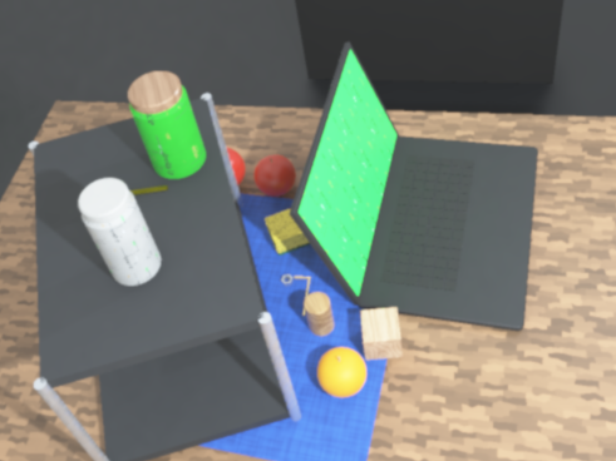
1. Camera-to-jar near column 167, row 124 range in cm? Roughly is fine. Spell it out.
ninety-eight centimetres
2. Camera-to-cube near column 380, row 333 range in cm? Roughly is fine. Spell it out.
one hundred twelve centimetres
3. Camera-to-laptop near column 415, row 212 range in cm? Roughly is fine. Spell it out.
one hundred twenty-nine centimetres
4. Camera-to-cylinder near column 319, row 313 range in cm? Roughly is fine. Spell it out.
one hundred fourteen centimetres
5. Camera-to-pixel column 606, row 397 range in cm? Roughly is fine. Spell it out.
one hundred eight centimetres
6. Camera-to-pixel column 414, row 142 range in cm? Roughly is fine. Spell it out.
one hundred thirty-nine centimetres
